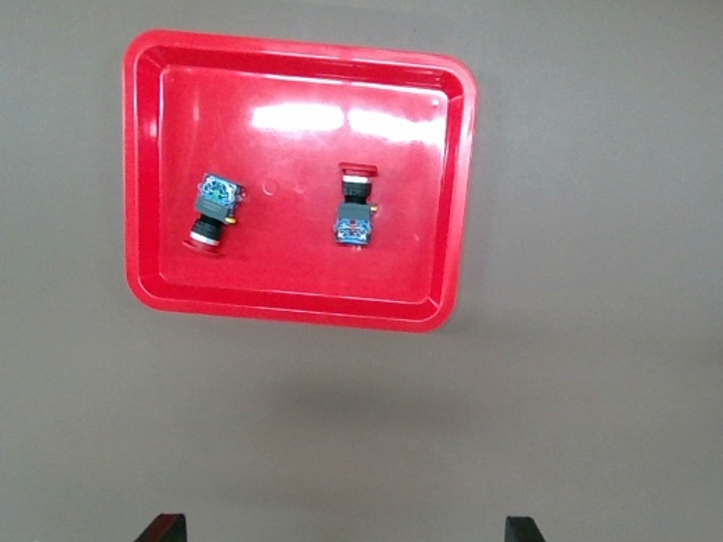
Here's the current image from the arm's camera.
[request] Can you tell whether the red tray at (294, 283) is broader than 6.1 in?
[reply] Yes.
